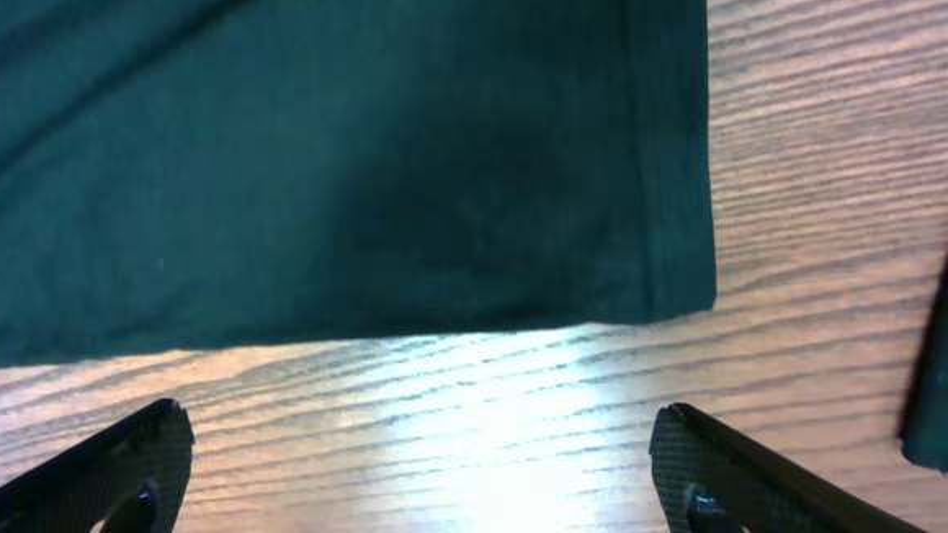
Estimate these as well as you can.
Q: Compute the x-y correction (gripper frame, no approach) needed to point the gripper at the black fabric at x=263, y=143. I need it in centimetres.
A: Left: 4.9 centimeters, up: 2.9 centimeters.
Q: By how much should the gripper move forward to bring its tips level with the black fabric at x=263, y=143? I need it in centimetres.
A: 8.9 centimeters.
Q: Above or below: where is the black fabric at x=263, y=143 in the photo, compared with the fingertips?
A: Above.
